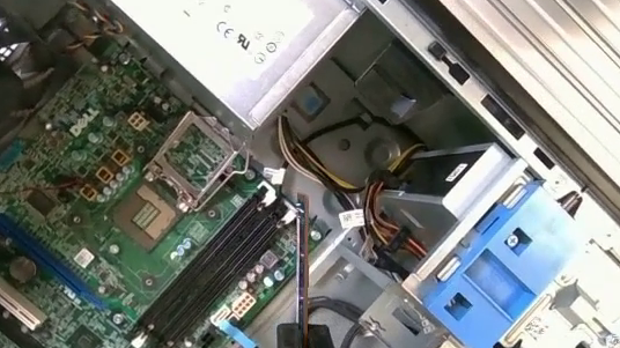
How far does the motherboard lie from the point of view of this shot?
36.3 centimeters
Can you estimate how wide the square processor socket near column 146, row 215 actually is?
4.1 centimeters
